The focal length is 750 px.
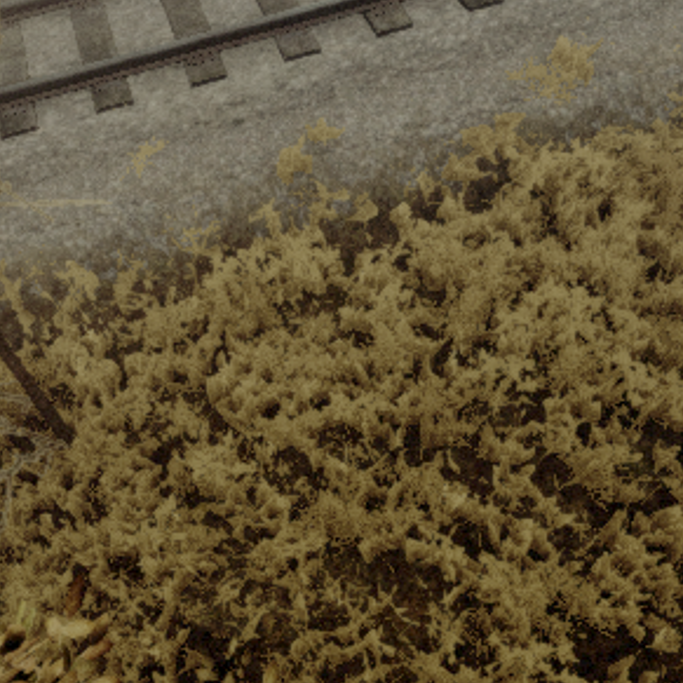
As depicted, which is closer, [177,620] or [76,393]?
[177,620]

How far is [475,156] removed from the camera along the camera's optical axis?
7.61m

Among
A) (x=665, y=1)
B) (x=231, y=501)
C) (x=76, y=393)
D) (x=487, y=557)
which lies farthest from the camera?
(x=665, y=1)

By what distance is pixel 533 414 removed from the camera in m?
6.66

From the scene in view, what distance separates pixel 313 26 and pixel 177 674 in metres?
6.82

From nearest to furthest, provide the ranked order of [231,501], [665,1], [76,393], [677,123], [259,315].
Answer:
[231,501] → [76,393] → [259,315] → [677,123] → [665,1]

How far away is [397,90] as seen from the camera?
8.19 m

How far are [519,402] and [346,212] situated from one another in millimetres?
2593

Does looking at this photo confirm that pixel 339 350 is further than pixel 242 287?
No

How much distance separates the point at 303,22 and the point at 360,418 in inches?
184

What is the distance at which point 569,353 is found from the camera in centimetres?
637

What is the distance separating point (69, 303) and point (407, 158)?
363 cm

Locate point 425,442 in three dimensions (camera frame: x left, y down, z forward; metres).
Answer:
(-0.68, 0.87, 6.41)

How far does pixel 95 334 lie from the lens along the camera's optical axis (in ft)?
22.2

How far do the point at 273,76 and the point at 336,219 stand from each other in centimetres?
179

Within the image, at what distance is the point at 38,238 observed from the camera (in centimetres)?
715

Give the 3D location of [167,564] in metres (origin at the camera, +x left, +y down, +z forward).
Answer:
(1.38, 1.76, 5.67)

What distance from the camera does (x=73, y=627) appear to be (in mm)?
2795

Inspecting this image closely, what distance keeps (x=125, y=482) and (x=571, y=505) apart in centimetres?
370

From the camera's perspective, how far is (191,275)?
23.2 ft

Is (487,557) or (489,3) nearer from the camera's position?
(487,557)

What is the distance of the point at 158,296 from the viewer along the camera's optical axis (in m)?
7.27

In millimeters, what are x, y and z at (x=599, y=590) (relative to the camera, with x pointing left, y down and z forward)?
(-1842, 1827, 5617)
